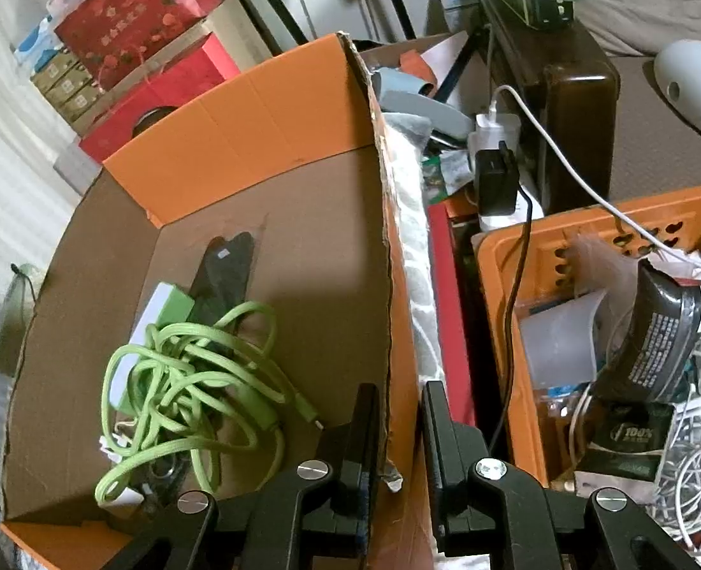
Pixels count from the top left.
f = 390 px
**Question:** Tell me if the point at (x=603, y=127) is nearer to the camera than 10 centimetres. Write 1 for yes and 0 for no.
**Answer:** 0

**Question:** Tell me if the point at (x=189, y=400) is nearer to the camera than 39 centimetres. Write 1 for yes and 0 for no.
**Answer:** 1

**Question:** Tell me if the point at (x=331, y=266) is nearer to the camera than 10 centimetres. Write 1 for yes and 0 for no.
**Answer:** 0

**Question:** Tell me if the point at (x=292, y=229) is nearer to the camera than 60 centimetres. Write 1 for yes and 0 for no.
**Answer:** 1

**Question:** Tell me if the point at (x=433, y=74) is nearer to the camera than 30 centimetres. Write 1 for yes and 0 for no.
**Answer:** 0

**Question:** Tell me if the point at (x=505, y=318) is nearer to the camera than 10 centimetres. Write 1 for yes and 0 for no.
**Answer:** 0

